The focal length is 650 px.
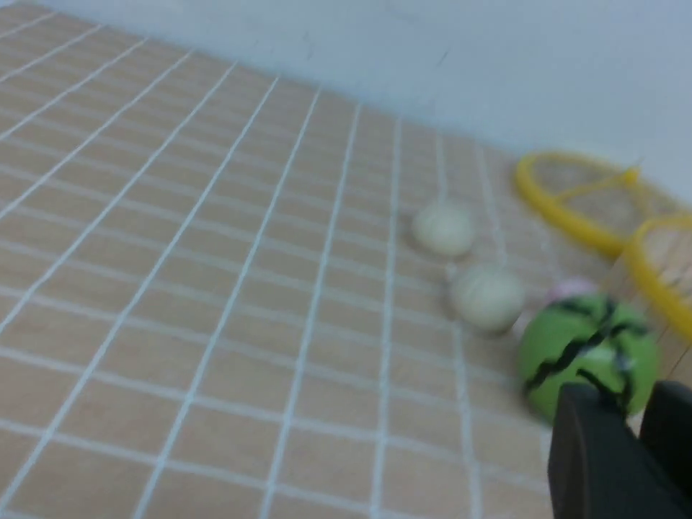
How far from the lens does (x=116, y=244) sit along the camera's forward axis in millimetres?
408

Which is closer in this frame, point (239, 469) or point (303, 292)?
point (239, 469)

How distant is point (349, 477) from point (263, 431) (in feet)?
0.154

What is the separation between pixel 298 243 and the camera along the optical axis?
46.8 cm

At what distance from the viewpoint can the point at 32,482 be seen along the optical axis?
0.862 feet

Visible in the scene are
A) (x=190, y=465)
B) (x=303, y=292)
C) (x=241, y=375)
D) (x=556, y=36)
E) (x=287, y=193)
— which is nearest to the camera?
(x=190, y=465)

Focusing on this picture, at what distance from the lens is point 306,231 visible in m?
0.484

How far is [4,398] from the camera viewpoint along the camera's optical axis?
0.957 ft

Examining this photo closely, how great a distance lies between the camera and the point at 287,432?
0.319m

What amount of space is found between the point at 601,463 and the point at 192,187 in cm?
43.9

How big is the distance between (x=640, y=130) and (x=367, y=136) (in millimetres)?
334

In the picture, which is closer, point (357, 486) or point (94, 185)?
point (357, 486)

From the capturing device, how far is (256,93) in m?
0.697

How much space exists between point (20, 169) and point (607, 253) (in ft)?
1.586

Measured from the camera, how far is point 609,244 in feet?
1.937

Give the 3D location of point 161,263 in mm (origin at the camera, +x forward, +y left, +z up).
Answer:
(404, 113, -2)

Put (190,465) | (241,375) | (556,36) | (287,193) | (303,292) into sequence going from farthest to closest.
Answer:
(556,36), (287,193), (303,292), (241,375), (190,465)

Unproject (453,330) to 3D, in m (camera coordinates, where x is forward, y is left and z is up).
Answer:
(0.430, -0.071, -0.047)

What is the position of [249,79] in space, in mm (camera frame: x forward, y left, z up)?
(725, 106, 198)

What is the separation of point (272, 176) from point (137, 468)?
31.0 centimetres

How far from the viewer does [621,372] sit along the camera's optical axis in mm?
337

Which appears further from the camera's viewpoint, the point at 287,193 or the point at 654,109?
the point at 654,109

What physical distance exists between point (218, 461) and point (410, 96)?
1.843 feet
